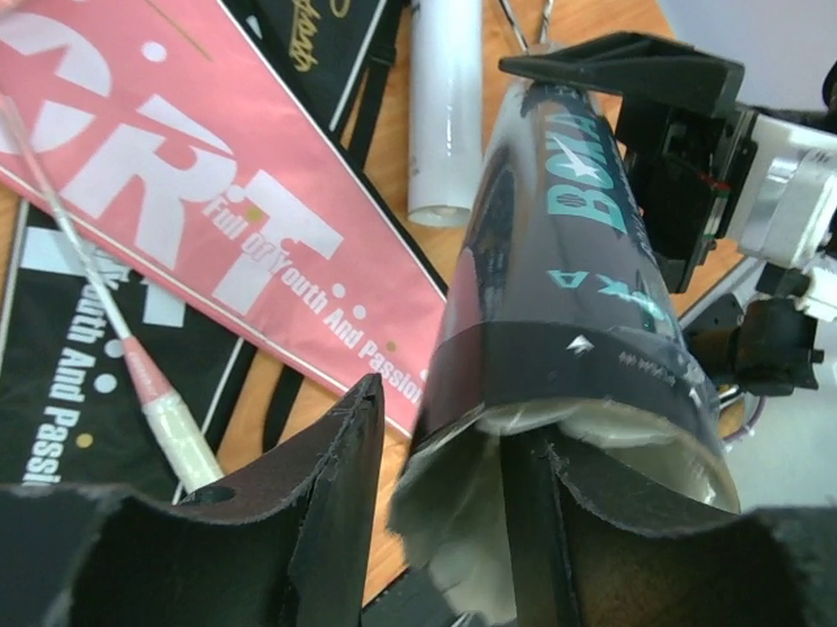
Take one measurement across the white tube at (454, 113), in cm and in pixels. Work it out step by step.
True size ≈ 6.1 cm
Edges: (411, 112), (482, 114)
Apparent size = √((482 - 411)² + (114 - 112)²) = 71 px
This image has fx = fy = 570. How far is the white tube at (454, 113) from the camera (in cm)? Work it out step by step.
Distance from the camera = focal length · true size / apparent size = 570 · 6.1 / 71 = 49.0 cm
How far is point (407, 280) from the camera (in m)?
0.482
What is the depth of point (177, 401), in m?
0.378
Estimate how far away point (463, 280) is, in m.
0.151
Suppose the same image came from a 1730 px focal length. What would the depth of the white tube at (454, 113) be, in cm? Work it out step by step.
Distance from the camera = focal length · true size / apparent size = 1730 · 6.1 / 71 = 148.6 cm
